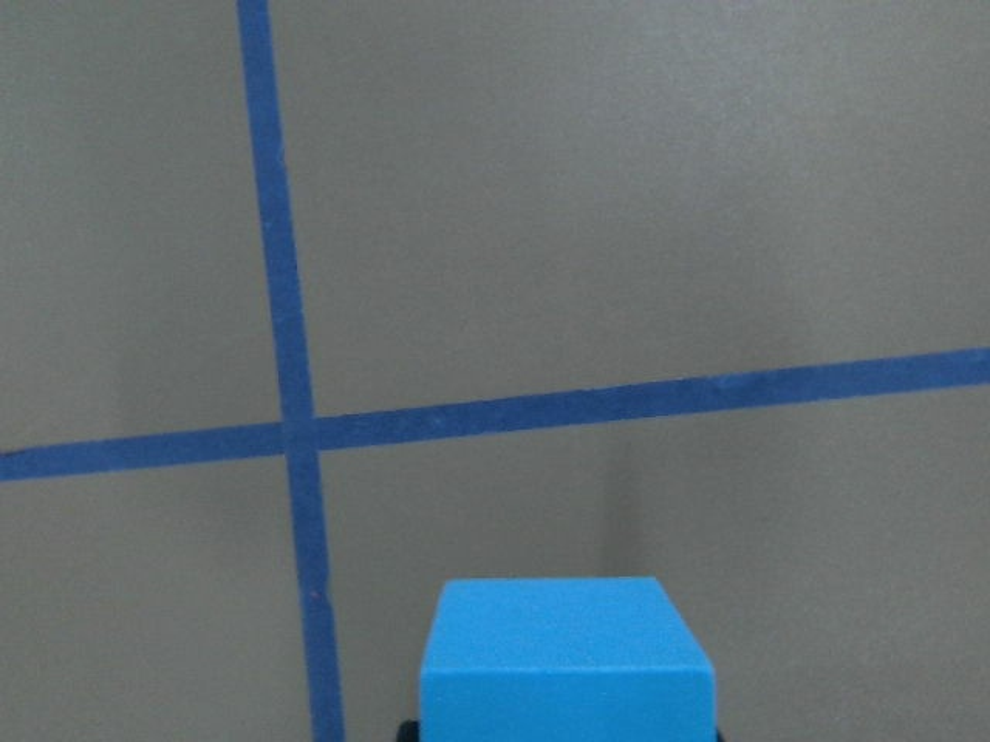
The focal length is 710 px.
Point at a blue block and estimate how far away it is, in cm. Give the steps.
Position in the image: (534, 660)
Edges: (424, 660), (707, 660)
Size in pixels = 707 − 424 = 283 px
True size ≈ 4.6 cm
Distance = focal length × true size / size in pixels = 710 × 4.6 / 283 = 11.5 cm
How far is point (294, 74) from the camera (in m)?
0.218
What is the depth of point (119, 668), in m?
0.216
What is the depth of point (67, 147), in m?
0.226
